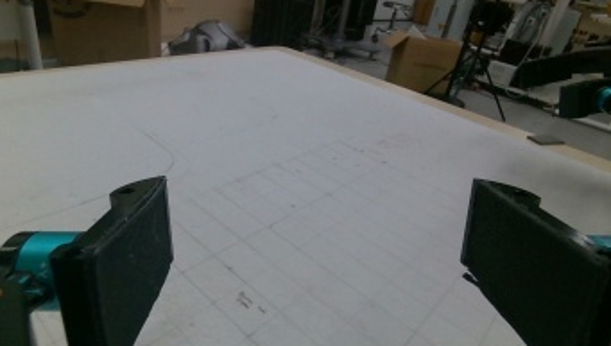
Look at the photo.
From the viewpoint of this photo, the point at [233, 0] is 10.0 ft away.
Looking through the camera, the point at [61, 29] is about 6.5 ft away.
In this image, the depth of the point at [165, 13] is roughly 8.6 ft.
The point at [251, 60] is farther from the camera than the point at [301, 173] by 0.8 ft.
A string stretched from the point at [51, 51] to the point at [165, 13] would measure 2.7 ft.
